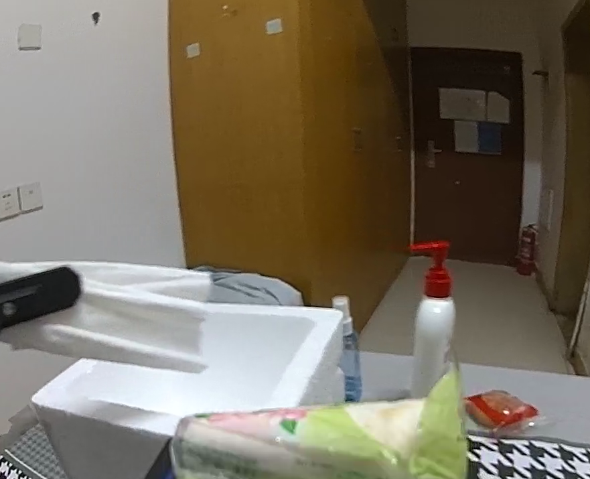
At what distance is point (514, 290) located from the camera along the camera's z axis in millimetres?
2922

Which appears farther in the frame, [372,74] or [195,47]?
[372,74]

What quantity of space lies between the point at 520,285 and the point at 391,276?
113.7 cm

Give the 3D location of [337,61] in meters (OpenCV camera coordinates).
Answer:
(0.179, -0.829, 1.756)

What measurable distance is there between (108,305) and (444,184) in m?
3.854

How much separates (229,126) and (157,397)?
1379 millimetres

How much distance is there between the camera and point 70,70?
45.94 inches

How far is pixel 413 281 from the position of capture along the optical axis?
3.225m

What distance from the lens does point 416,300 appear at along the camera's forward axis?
2.793 metres

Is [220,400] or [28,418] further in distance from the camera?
[28,418]

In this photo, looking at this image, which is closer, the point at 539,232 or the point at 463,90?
the point at 539,232

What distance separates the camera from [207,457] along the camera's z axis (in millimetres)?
93

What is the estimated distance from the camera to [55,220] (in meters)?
1.166

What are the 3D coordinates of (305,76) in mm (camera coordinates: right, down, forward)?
(34, -614, 1445)

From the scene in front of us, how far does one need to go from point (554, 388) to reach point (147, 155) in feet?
5.061

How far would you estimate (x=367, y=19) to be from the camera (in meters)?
2.216

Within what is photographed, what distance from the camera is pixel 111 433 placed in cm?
18.8
